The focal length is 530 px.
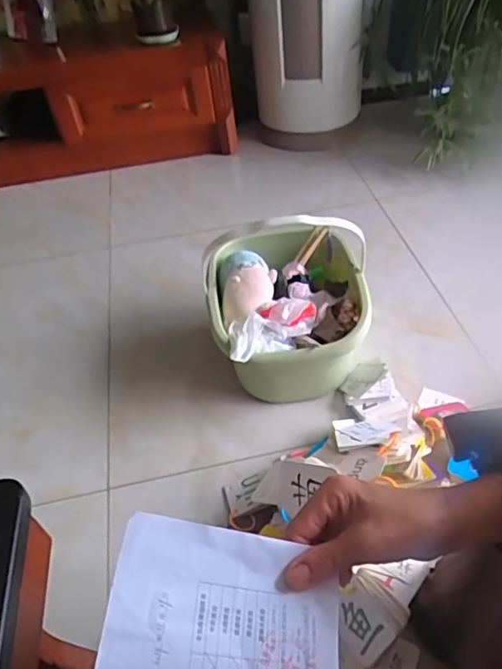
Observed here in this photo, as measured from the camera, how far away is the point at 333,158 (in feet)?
5.581

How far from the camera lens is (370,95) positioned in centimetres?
187.2

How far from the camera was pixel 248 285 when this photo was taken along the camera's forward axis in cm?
101.0

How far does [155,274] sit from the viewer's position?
1.412 metres

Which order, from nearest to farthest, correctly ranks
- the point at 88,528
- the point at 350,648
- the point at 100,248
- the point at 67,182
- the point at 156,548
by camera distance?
the point at 156,548 → the point at 350,648 → the point at 88,528 → the point at 100,248 → the point at 67,182

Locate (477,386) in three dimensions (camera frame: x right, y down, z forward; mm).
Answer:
(497, 113, 1141)

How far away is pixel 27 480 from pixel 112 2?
1385 millimetres

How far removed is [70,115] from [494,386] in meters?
1.401

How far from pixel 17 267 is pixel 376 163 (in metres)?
1.068

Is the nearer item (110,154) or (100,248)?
(100,248)

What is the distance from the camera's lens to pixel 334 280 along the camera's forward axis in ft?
3.682

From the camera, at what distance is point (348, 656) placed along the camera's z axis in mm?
707

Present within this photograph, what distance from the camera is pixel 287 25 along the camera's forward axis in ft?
4.633

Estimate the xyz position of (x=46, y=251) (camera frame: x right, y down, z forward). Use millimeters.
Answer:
(-559, -227, 1516)

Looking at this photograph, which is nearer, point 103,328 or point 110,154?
point 103,328

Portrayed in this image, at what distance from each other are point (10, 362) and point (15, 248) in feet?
1.489

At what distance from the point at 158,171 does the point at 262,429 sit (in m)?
1.015

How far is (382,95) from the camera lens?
1805 millimetres

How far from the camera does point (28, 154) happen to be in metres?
1.717

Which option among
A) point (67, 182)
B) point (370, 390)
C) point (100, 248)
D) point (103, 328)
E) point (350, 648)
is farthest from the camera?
point (67, 182)

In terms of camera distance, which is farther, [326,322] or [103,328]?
[103,328]

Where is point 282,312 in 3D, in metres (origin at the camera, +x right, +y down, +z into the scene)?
(0.060, -0.040, 0.983)

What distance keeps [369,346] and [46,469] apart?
69.3cm
